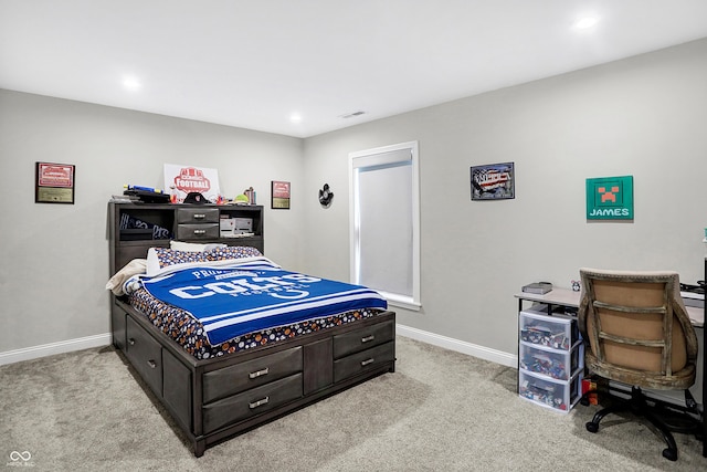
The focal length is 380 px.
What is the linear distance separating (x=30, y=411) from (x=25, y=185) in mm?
2089

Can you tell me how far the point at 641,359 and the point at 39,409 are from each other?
385cm

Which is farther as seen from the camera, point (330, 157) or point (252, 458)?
point (330, 157)

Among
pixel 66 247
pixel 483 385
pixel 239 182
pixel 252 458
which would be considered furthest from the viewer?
pixel 239 182

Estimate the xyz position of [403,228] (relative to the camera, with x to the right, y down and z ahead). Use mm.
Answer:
(583, -90, 4402)

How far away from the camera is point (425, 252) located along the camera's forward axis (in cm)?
408

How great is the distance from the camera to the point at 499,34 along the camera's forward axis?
2.45m

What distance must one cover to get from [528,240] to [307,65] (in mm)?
2347

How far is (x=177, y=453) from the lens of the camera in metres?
2.13

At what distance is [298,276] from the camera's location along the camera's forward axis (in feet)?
12.3

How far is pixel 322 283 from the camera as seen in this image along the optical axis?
338 centimetres

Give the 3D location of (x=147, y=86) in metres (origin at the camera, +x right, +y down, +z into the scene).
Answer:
(-1.83, -1.33, 3.38)

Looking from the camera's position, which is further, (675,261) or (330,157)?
(330,157)

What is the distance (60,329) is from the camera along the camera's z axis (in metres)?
3.72

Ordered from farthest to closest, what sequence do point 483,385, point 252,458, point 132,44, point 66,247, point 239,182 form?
point 239,182, point 66,247, point 483,385, point 132,44, point 252,458

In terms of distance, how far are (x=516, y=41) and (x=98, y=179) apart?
13.2 ft

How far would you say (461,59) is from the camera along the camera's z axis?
111 inches

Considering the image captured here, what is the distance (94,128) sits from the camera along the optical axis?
152 inches

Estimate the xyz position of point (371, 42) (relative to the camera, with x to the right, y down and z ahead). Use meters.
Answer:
(0.12, -1.30, 2.56)

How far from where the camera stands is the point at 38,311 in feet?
11.8

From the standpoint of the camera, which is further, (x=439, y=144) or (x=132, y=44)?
(x=439, y=144)

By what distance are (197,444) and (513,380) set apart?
2.38m

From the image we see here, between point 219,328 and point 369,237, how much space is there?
2.85 metres
